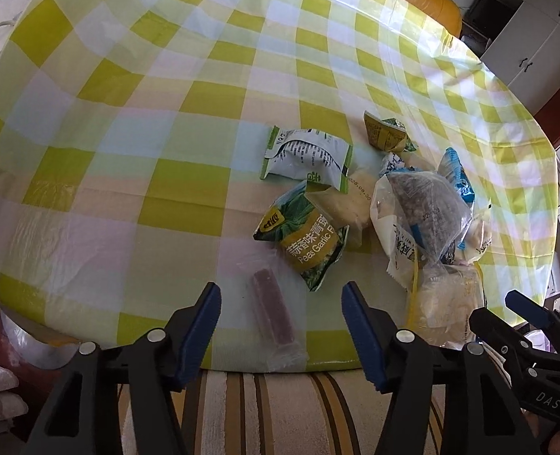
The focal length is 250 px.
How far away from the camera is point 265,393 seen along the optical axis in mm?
115

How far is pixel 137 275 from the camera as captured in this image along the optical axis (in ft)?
0.421

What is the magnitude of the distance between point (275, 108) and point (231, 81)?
5.9 cm

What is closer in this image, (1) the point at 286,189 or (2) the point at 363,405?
(2) the point at 363,405

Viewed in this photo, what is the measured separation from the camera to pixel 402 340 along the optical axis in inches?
2.81

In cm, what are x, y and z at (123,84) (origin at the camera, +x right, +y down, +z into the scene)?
(-15.5, -14.1, 18.1)

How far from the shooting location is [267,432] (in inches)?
3.55

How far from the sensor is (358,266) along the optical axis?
174 millimetres

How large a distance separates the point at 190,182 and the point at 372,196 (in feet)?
0.432

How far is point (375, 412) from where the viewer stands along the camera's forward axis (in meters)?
0.105

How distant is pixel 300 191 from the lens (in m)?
0.163

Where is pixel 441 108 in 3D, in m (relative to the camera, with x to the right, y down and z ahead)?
(0.316, -0.233, 0.373)

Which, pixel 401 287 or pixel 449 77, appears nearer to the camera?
pixel 401 287

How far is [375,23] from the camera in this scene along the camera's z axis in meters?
0.360

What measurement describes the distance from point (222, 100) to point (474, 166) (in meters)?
0.421

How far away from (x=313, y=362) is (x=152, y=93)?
0.260 m

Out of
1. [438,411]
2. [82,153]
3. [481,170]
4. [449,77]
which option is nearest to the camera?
[438,411]

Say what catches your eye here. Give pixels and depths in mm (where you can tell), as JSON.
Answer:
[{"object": "clear-wrapped purple bar", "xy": [273, 312]}, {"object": "orange chair", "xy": [431, 1]}, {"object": "white-green packet", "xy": [305, 157], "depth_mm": 170}, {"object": "yellow-green checked cloth", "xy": [127, 127], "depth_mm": 168}]
